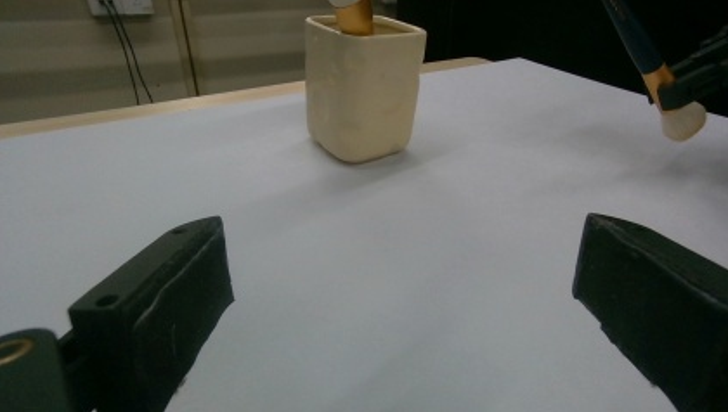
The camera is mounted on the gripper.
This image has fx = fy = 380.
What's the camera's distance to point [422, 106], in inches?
Estimated at 18.3 in.
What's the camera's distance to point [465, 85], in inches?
Estimated at 21.5 in.
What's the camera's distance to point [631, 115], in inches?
Estimated at 19.4 in.
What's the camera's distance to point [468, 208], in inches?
Estimated at 11.6 in.
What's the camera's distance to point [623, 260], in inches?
Estimated at 3.0 in.
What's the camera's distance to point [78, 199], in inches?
Estimated at 10.6 in.
